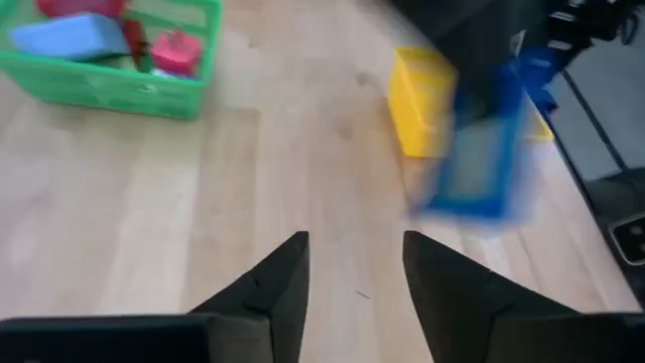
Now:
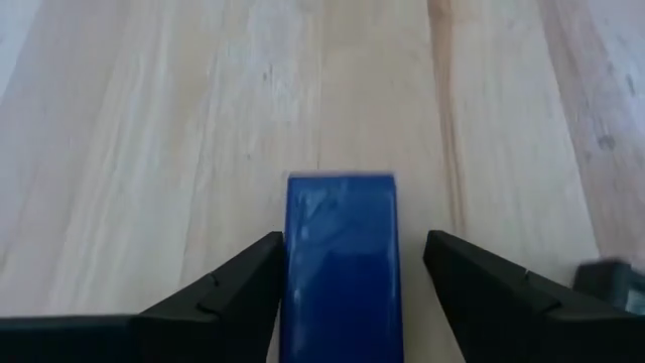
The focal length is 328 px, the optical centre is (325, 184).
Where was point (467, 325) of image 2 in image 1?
on the gripper
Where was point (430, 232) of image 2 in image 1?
on the gripper
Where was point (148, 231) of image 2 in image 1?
out of view
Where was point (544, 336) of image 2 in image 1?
on the gripper
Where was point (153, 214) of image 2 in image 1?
out of view
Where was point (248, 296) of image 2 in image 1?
on the gripper
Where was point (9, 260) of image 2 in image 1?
out of view
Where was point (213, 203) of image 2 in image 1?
out of view
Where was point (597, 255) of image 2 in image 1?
out of view
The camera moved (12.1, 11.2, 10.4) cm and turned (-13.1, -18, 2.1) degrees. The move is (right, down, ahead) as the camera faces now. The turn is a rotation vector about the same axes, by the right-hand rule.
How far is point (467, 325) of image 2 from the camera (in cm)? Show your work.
Match in image 1: it moves with the camera, so can't triangulate
Depth by eye ≈ 8.2 cm
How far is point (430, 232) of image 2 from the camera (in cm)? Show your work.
Match in image 1: it moves with the camera, so can't triangulate
Depth by eye ≈ 10.5 cm
